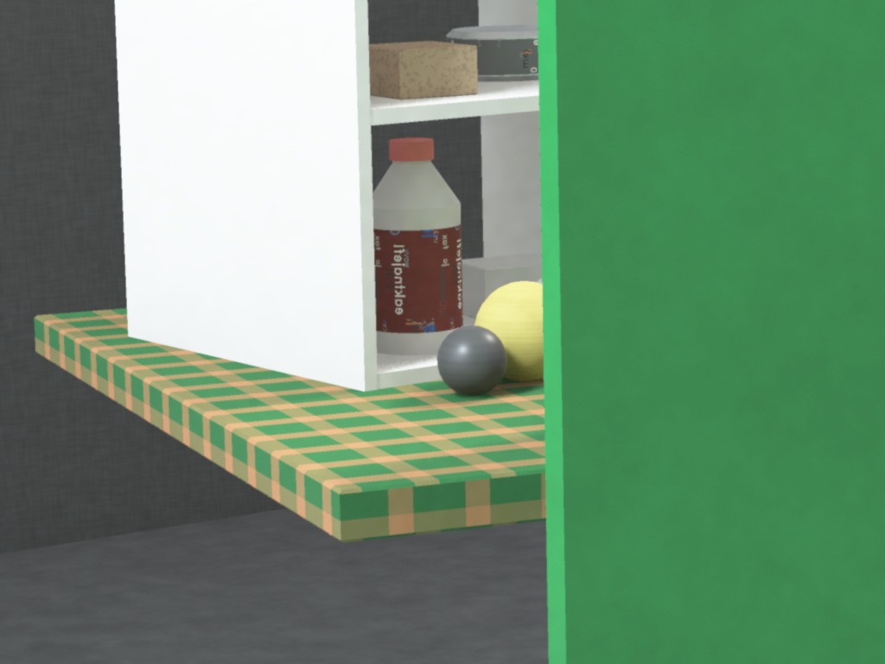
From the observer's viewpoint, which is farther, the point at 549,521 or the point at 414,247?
the point at 414,247

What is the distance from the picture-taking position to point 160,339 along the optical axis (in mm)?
2143

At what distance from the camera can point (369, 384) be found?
76.36 inches

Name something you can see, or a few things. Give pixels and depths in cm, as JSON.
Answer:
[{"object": "box", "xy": [423, 70], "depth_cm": 198.7}]

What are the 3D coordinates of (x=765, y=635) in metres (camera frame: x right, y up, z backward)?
(0.148, -0.139, -1.369)

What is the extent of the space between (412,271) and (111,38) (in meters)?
2.600

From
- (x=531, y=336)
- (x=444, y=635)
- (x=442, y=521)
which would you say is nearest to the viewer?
(x=442, y=521)

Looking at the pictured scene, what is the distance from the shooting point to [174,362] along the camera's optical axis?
2063 mm

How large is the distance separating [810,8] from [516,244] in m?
1.004

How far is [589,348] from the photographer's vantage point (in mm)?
1316

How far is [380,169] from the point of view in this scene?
15.798 ft

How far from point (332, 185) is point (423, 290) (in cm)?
10.9

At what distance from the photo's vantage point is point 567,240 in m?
1.305

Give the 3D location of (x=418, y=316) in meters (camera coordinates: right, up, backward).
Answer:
(-0.016, 0.010, -2.006)

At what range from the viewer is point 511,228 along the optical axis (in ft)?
7.647

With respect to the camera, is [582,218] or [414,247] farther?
[414,247]

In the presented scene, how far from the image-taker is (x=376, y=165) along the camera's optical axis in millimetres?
4810

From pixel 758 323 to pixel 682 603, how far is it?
131 millimetres
